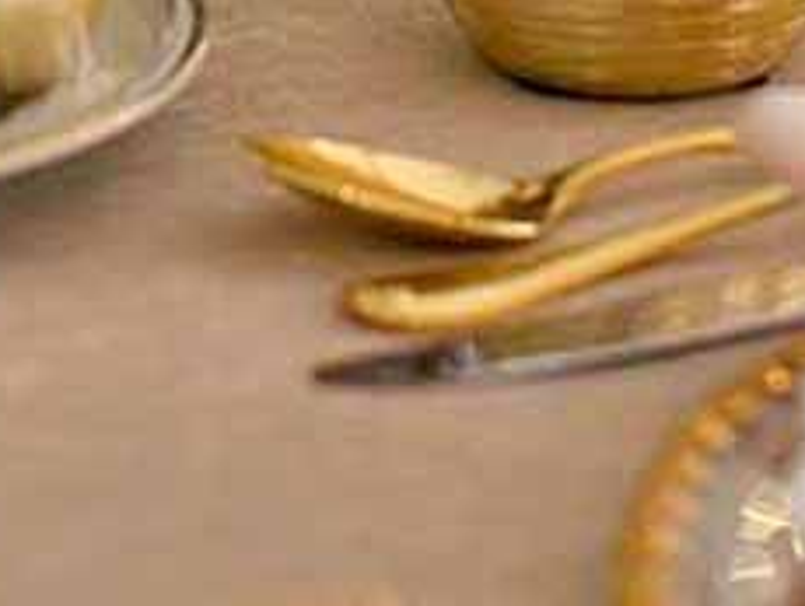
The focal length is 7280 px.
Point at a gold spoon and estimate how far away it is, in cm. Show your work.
Position in the image: (456, 187)
Endpoints: (278, 183), (733, 148)
Size in pixels = √((733 - 278)² + (183 - 148)²) = 456 px
Real size ≈ 9.3 cm
Depth = focal length · real size / size in pixels = 7280 · 9.3 / 456 = 148.5 cm
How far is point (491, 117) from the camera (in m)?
1.55
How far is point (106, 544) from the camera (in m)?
1.34
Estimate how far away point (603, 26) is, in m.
1.54
